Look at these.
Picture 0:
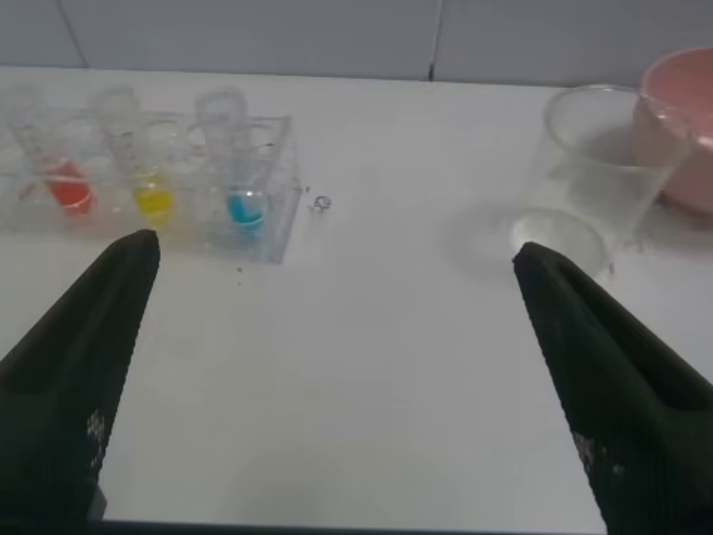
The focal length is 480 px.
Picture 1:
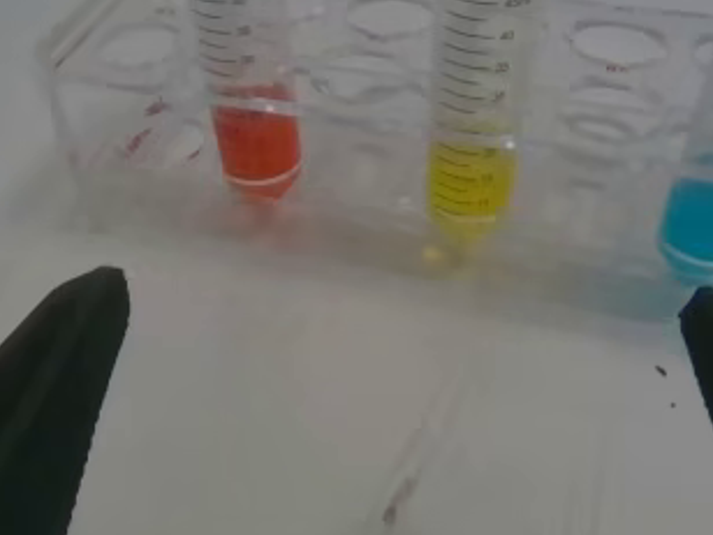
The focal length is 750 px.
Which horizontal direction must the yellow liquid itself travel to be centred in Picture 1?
left

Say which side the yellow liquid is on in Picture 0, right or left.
left

